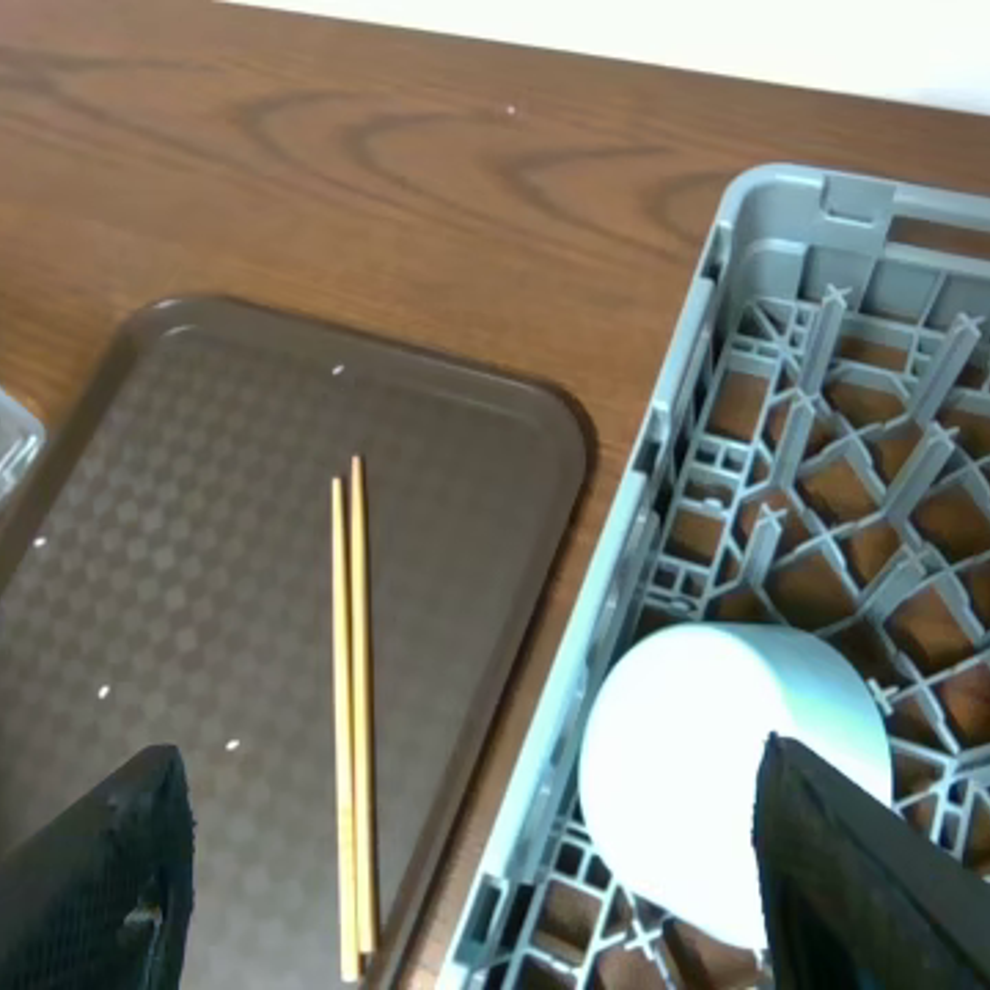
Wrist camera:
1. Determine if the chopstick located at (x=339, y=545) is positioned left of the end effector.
yes
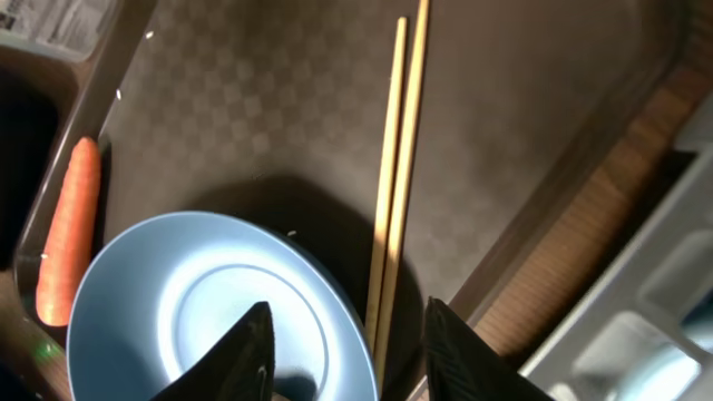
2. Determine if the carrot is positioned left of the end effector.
yes
